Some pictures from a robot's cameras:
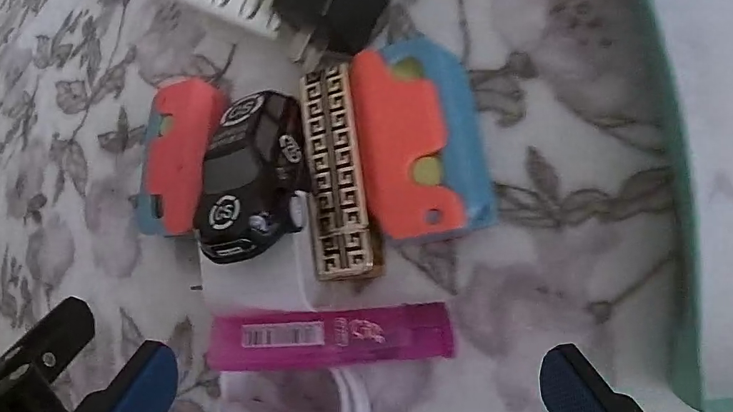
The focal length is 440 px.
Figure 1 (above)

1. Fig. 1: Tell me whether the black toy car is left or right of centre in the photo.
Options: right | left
left
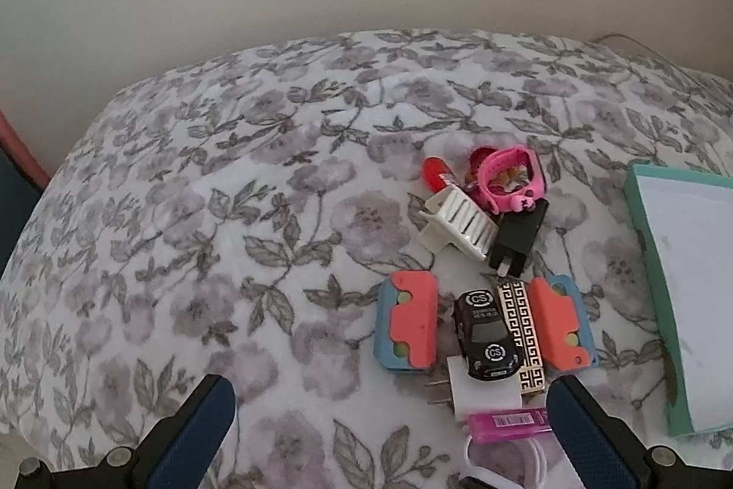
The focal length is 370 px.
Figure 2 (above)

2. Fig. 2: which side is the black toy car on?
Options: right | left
right
